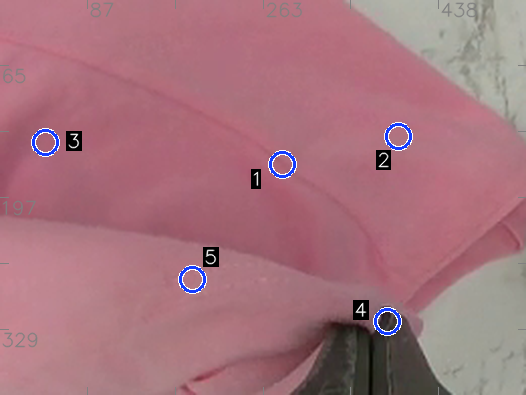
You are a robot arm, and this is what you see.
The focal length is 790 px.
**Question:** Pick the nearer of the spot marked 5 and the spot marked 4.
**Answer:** the spot marked 4

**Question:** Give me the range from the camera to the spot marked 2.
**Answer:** 0.332 m

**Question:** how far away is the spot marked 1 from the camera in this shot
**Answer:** 0.322 m

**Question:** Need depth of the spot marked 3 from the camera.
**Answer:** 0.304 m

